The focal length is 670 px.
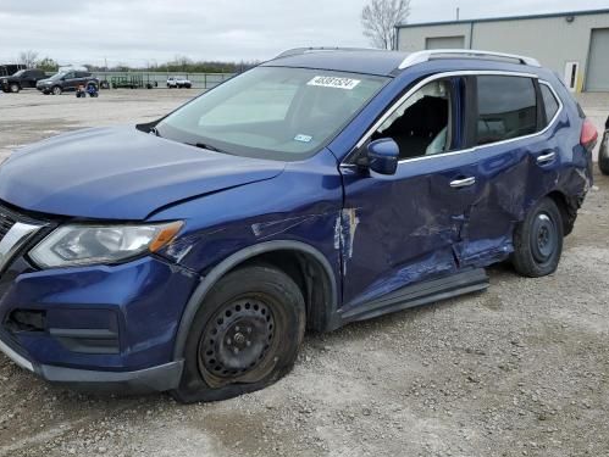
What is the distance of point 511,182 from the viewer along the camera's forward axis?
493 cm

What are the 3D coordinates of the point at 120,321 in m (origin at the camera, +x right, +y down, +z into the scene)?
(-0.79, 0.40, 2.86)

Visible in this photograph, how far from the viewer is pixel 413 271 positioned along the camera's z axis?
4.25 meters

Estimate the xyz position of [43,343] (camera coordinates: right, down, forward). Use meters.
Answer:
(-1.16, 0.51, 2.92)

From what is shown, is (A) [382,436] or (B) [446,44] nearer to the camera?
(A) [382,436]

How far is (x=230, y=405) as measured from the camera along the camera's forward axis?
133 inches

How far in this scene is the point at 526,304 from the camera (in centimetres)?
506

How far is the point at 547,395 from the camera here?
3.70 metres

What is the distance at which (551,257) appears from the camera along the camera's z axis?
570 cm

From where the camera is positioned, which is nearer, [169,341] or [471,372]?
[169,341]

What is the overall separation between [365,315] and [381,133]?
3.53 feet

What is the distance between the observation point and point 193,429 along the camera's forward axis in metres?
3.16

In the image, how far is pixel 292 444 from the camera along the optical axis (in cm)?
311

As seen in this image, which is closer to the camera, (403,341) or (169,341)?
(169,341)

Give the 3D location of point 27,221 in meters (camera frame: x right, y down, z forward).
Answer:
(-1.25, -0.03, 3.01)

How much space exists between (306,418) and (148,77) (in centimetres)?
6134

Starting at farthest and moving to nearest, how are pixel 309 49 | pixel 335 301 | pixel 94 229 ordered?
pixel 309 49
pixel 335 301
pixel 94 229

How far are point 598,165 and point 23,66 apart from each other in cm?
5194

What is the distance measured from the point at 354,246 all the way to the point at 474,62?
184cm

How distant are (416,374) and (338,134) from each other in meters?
1.44

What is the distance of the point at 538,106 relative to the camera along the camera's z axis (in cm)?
535

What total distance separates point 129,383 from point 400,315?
227 centimetres

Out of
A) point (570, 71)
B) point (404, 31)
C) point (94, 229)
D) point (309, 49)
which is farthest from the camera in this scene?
point (404, 31)
